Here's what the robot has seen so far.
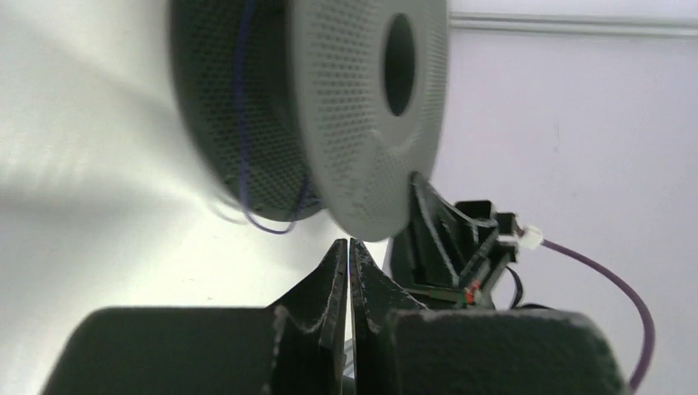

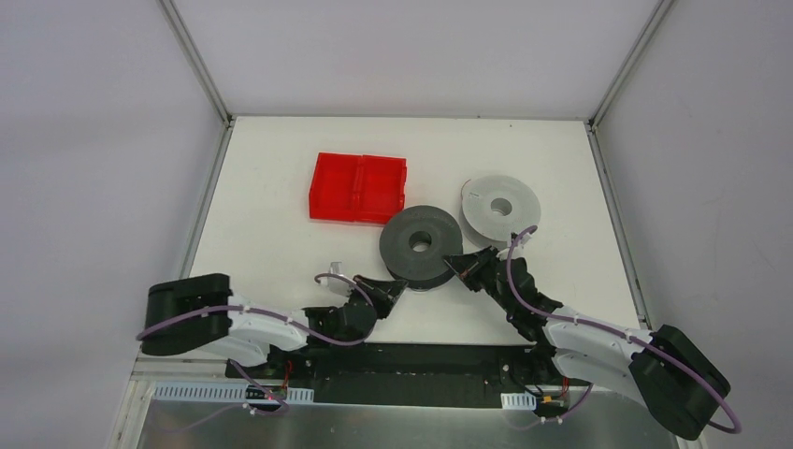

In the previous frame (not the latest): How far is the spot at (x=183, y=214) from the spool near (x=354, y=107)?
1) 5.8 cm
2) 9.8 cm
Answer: 2
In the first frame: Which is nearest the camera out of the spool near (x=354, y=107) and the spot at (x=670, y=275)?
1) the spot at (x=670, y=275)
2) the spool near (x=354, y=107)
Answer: 2
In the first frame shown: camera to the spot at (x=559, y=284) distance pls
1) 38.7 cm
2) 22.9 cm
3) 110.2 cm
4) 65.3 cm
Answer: 4
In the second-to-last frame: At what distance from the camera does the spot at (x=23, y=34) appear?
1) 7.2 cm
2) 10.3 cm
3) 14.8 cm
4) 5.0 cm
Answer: 2
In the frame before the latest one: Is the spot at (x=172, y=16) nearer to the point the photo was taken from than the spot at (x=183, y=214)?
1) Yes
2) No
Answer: 1
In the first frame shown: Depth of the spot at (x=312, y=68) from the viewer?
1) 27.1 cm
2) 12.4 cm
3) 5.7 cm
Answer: 2
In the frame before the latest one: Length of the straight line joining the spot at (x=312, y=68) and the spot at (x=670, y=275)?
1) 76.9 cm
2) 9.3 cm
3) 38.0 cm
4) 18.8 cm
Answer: 1
